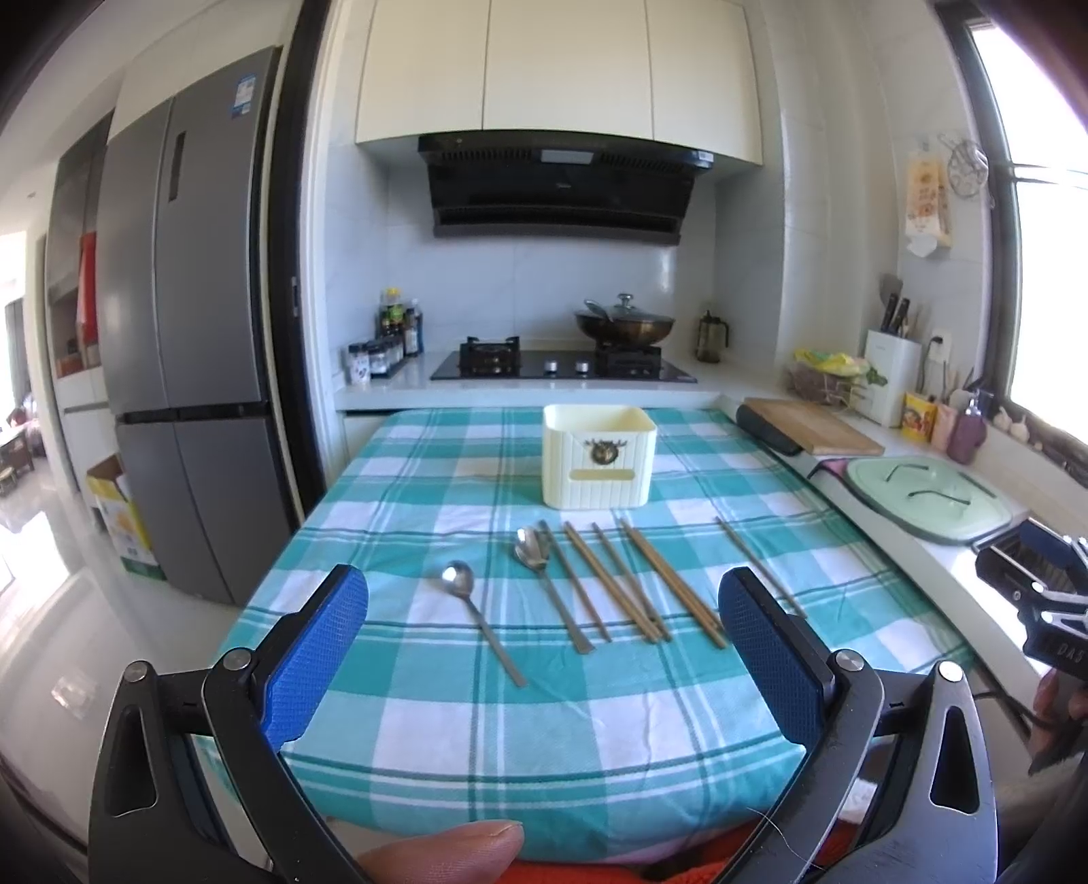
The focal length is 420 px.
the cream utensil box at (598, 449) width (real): 16.1 cm
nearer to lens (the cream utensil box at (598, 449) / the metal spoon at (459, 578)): The metal spoon
